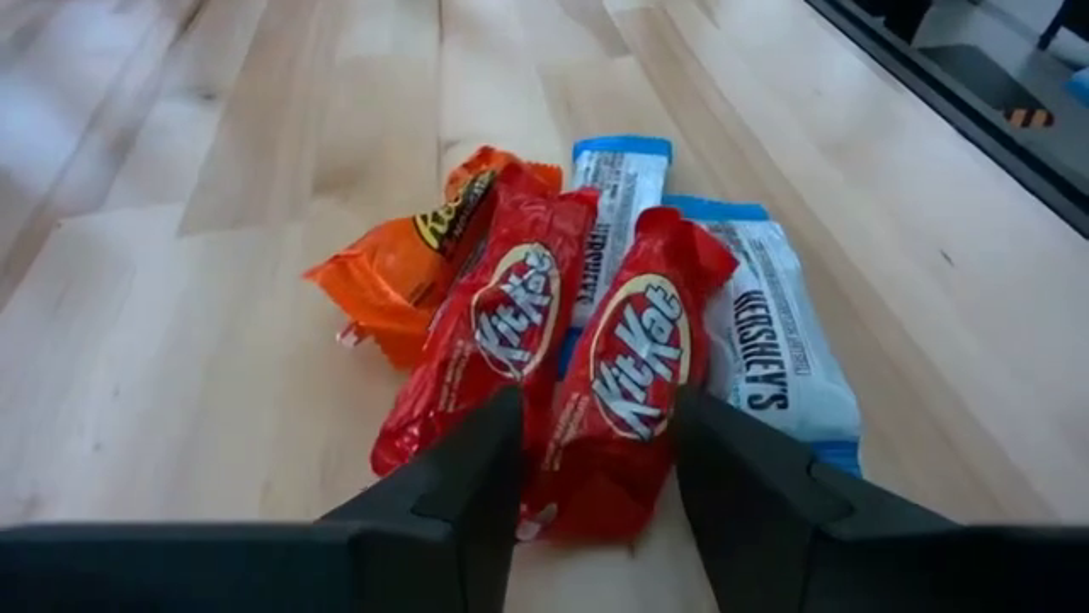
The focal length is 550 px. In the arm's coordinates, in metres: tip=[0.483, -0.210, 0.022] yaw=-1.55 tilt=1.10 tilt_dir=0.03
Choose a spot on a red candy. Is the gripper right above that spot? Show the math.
Red candy: pixel (640, 351)
Where the gripper would land: (600, 407)
Gap right in the image ~ 0.008 m
Gap up in the image ~ 0.008 m
Image right, in the arm's axes = (cos(yaw), sin(yaw)) = (cos(-1.55), sin(-1.55)) = (0.021, -1.000)
Image up, in the arm's axes = (-sin(yaw), cos(yaw)) = (1.000, 0.021)
Move = gap right * image right + gap up * image up = 0.008 * (0.021, -1.000) + 0.008 * (1.000, 0.021) = (0.008, -0.008) m
New position = tip + move = (0.483, -0.210) + (0.008, -0.008) = (0.491, -0.218) m
Length of the move = sqrt(0.008**2 + (-0.008)**2) = 0.011 m
Lined up (within 0.02 m)? 0.011 < 0.02, so yes
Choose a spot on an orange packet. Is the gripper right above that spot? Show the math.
Orange packet: pixel (387, 278)
Where the gripper would land: (600, 407)
Gap right in the image ~ -0.050 m
Gap up in the image ~ 0.037 m
Image right, in the arm's axes = (cos(yaw), sin(yaw)) = (cos(-1.55), sin(-1.55)) = (0.021, -1.000)
Image up, in the arm's axes = (-sin(yaw), cos(yaw)) = (1.000, 0.021)
Move = gap right * image right + gap up * image up = -0.050 * (0.021, -1.000) + 0.037 * (1.000, 0.021) = (0.036, 0.051) m
New position = tip + move = (0.483, -0.210) + (0.036, 0.051) = (0.519, -0.159) m
Length of the move = sqrt(0.036**2 + 0.051**2) = 0.062 m
Lined up (within 0.02 m)? 0.062 >= 0.02, so no
